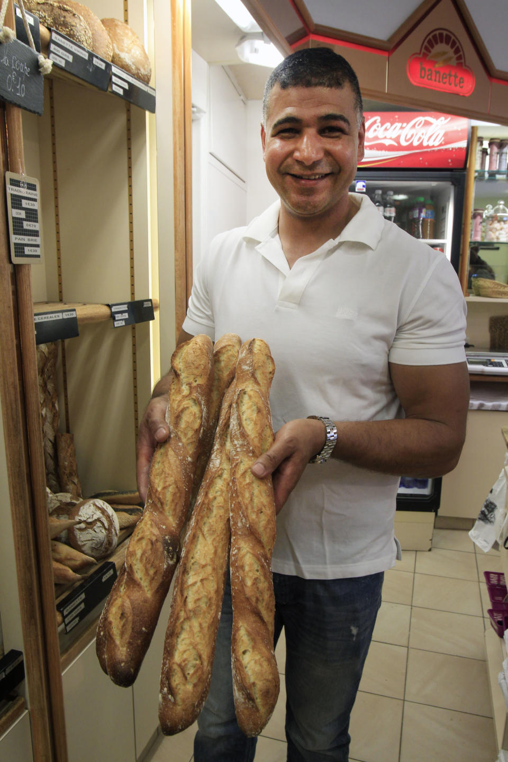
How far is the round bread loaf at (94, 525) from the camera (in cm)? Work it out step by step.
Edges: (95, 498), (95, 560)
Physical size ≈ 17.7 cm
Apparent size = 560 − 498 = 62 px
Focal length ≈ 540 px
Distance from the camera = focal length × physical size / apparent size = 540 × 17.7 / 62 = 154.2 cm
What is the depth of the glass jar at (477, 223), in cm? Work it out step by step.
Edges: (477, 209), (475, 241)
Physical size ≈ 21.9 cm
Apparent size = √((477 − 475)² + (241 − 209)²) = 32 px
Distance from the camera = focal length × physical size / apparent size = 540 × 21.9 / 32 = 369.6 cm
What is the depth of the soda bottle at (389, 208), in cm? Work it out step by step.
Edges: (390, 190), (390, 221)
Physical size ≈ 20.9 cm
Apparent size = 221 − 190 = 31 px
Distance from the camera = focal length × physical size / apparent size = 540 × 20.9 / 31 = 364.1 cm
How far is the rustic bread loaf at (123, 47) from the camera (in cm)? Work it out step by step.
Edges: (115, 18), (142, 82)
Physical size ≈ 20.0 cm
Apparent size = √((142 − 115)² + (82 − 18)²) = 69 px
Distance from the camera = focal length × physical size / apparent size = 540 × 20.0 / 69 = 156.5 cm
